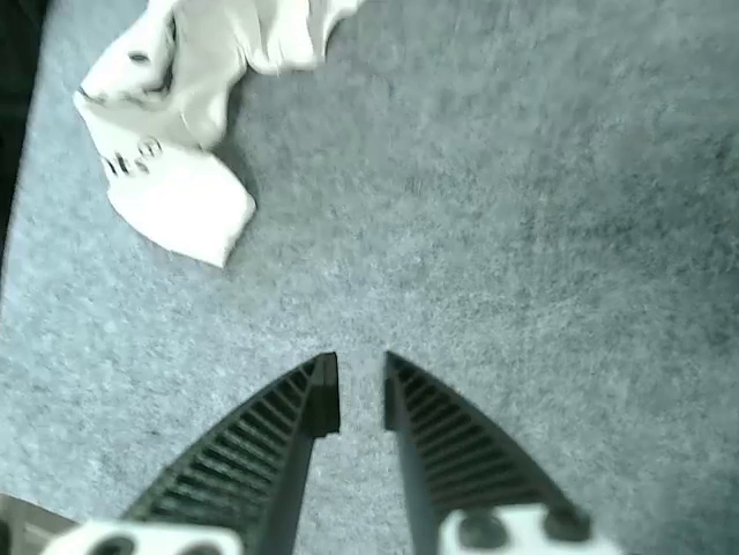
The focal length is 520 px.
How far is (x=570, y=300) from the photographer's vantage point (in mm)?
261

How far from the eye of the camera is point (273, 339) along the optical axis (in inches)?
12.44

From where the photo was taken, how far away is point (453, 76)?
0.288 meters

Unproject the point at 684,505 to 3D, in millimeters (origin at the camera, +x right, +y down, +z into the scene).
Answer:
(145, 104, 239)

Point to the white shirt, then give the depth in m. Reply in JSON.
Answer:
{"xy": [172, 128], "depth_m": 0.311}

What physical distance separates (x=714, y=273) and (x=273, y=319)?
0.761 feet

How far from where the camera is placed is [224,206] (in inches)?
12.49

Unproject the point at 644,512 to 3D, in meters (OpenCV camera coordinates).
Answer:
(0.130, 0.109, 0.244)

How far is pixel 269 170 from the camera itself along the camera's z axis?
1.063 feet

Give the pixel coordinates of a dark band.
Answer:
[13,116]

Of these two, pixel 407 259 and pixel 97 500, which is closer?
pixel 407 259

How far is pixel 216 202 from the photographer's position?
0.317 metres

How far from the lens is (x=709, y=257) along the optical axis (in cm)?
24.3

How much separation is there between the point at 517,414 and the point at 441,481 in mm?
194

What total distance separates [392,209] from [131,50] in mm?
155

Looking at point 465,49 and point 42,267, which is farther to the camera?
point 42,267

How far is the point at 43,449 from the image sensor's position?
37.2cm

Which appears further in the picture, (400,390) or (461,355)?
(461,355)

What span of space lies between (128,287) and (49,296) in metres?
0.074
